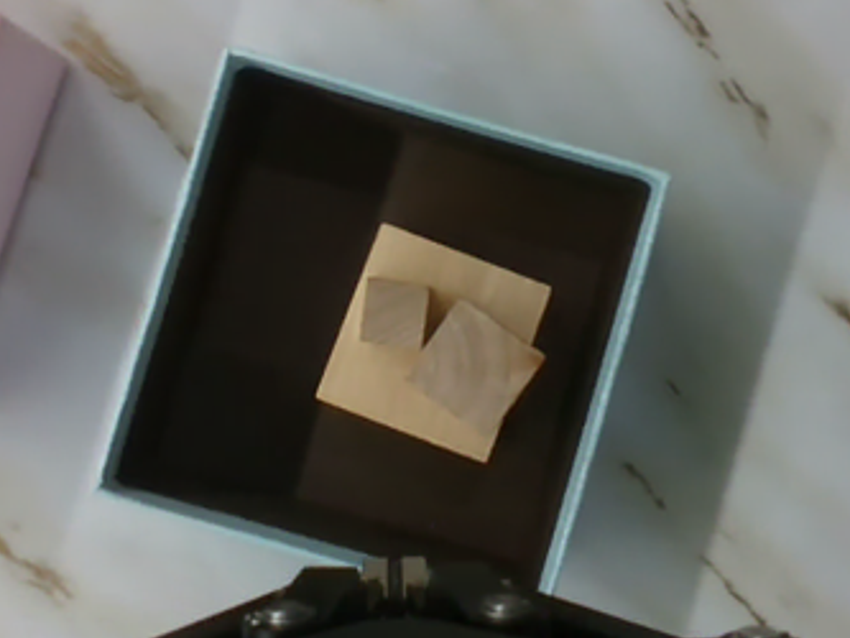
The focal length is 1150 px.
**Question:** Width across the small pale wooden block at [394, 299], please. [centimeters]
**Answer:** approx. 2.0 centimeters

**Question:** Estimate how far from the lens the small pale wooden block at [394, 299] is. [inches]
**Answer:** approx. 13.8 inches

